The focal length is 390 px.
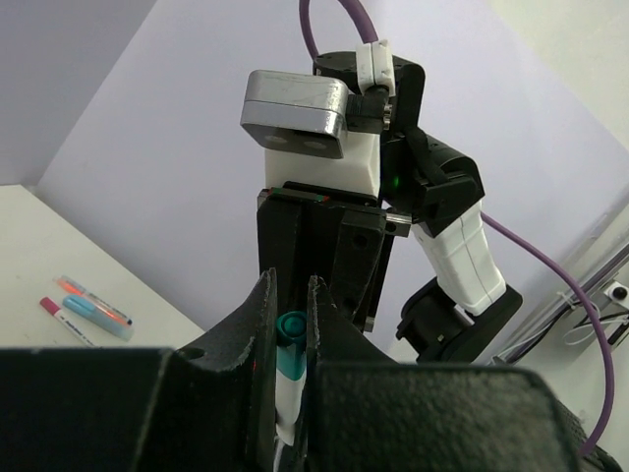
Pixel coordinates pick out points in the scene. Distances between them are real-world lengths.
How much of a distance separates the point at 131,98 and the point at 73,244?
31.5cm

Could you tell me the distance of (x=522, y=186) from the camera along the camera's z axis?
803 mm

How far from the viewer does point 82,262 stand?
2.366 ft

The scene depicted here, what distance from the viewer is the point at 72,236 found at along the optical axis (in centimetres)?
76.0

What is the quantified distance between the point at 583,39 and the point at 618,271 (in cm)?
47.3

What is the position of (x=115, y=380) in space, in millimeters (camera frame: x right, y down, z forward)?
(-17, 13, 34)

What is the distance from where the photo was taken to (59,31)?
0.613 meters

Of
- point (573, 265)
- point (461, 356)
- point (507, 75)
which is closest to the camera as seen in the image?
point (461, 356)

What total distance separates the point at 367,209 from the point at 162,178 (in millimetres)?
724

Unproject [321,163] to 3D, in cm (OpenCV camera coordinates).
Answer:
(0.4, -3.7, 19.1)

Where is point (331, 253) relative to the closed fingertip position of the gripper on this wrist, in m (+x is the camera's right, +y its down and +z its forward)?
(0.015, -0.010, 0.050)

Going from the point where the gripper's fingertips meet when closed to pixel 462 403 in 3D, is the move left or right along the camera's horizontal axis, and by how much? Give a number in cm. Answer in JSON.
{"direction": "right", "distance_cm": 1.9}

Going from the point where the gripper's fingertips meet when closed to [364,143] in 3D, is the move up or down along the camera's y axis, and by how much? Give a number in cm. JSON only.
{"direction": "up", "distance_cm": 6.2}

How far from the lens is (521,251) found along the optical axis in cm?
83.1

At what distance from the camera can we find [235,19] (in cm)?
74.5

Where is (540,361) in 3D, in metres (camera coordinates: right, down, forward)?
(0.548, 0.297, 0.920)

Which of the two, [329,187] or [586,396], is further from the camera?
[586,396]

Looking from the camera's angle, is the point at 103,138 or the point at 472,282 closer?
the point at 472,282

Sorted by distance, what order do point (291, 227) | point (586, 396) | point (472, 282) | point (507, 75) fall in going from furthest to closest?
point (586, 396)
point (507, 75)
point (472, 282)
point (291, 227)

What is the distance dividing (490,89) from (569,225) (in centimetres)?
33.7

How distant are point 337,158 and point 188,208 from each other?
2.277 feet

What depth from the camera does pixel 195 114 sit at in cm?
78.3

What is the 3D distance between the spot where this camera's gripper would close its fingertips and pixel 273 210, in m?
0.050

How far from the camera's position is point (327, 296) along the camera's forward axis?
118mm

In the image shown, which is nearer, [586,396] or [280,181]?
[280,181]

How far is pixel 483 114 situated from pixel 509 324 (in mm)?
461

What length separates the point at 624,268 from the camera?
0.772 meters
